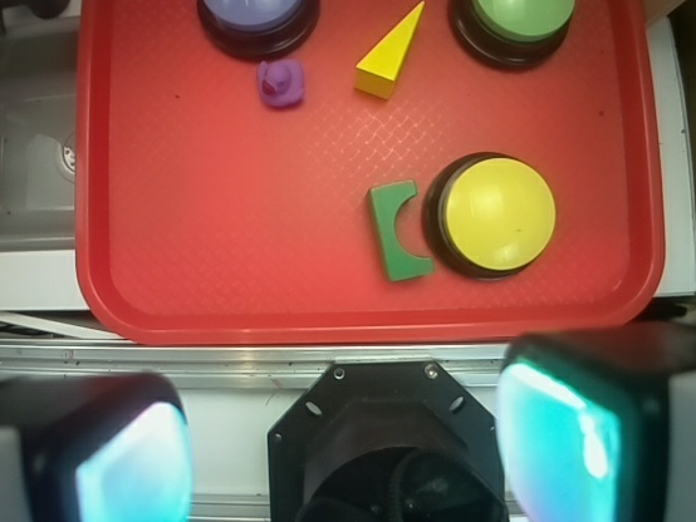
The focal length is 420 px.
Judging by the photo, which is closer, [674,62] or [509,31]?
[509,31]

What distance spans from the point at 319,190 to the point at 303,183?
12mm

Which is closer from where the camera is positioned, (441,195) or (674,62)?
(441,195)

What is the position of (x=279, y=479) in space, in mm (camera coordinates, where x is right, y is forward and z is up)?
(-43, 258, -138)

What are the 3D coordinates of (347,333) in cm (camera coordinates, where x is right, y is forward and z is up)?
(0.0, 28.1, -4.9)

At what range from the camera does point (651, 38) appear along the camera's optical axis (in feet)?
0.99

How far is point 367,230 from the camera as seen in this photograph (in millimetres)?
288

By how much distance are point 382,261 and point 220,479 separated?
189 mm

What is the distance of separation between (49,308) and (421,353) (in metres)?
0.27

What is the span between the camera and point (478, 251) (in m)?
0.26

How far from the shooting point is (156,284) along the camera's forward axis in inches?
11.21

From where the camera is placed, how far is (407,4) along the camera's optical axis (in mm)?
292

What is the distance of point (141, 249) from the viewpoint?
28.5 cm

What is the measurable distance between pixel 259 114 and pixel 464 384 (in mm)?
236

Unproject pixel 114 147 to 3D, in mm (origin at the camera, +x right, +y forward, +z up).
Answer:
(-165, 285, 80)

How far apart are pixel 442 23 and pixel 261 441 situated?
32.4cm

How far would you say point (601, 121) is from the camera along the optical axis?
0.967 feet

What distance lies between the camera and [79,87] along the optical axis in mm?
273

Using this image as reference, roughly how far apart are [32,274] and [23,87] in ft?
0.47

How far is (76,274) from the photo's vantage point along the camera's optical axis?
285mm
